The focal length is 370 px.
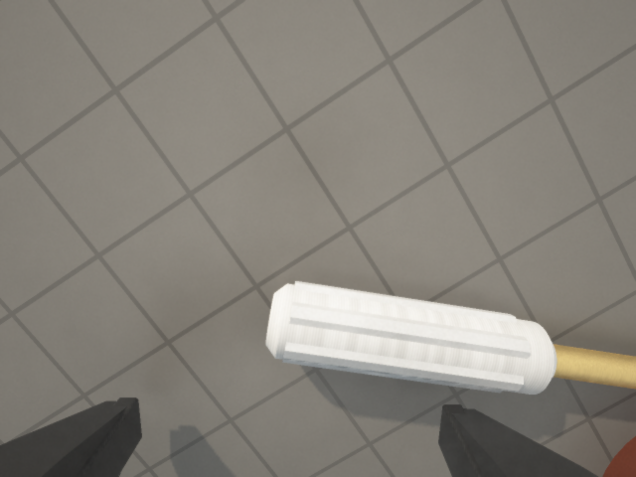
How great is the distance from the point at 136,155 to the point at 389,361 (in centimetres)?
8.4

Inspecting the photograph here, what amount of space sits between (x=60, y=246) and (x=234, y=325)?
53mm

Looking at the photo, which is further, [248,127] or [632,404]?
[632,404]

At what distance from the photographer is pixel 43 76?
3.72 inches

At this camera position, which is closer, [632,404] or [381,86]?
[381,86]

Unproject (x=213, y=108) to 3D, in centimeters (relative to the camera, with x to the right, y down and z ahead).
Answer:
(-2.7, -3.4, 9.7)

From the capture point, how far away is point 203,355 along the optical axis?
0.11 m

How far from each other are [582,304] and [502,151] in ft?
0.17

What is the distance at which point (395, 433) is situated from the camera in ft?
0.39

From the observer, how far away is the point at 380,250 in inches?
4.18

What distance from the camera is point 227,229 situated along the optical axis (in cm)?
10.4

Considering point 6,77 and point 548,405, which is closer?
point 6,77

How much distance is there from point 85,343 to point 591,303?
15.0 centimetres

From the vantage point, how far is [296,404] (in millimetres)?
116

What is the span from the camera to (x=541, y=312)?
0.11 m

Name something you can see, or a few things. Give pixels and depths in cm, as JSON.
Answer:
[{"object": "screwdriver", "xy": [428, 342], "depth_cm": 9.1}]

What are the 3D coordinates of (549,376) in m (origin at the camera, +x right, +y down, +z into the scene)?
(0.058, 0.034, 0.093)

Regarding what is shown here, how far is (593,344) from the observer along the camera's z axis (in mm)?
114
